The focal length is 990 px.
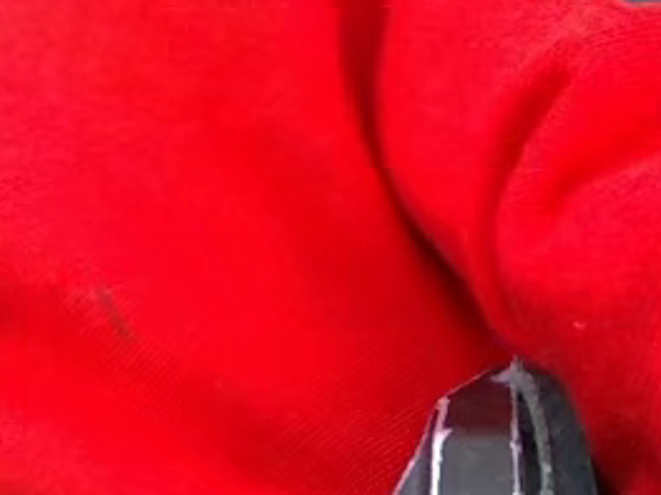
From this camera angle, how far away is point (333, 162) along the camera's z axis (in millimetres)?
107

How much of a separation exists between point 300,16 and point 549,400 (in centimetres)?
5.9

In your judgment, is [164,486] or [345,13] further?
[345,13]

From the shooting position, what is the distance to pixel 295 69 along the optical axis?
0.370 ft

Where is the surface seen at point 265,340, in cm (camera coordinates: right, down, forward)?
(-0.6, 0.9, 10.1)

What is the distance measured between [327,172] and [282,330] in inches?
0.71

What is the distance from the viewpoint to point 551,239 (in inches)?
3.04

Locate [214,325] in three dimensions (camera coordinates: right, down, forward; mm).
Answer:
(-11, 8, 102)

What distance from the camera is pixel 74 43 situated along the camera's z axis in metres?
0.119

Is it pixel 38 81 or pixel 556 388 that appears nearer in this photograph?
pixel 556 388

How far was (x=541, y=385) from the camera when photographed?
76 mm

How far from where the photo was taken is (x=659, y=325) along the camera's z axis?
0.224ft

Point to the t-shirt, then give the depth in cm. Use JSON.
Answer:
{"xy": [86, 139], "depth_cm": 11.3}

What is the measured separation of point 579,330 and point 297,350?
1.40 inches

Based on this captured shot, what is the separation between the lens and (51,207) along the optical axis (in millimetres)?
109

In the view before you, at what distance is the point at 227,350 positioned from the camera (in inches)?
3.95
